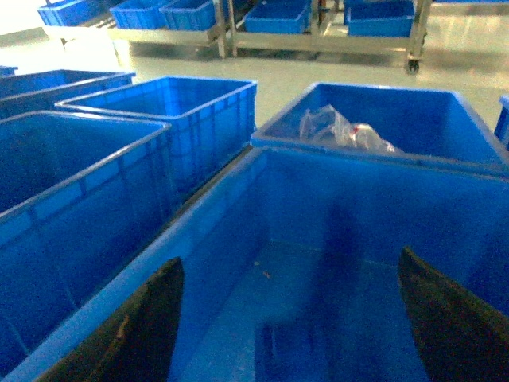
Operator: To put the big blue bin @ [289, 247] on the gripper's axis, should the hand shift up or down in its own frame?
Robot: down
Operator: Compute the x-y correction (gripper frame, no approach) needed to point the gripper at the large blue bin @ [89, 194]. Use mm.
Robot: 214 millimeters to the left, 123 millimeters down
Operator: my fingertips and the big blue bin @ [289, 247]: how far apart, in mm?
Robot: 396 millimeters
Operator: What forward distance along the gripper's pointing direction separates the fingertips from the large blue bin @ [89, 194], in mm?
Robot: 261 millimeters
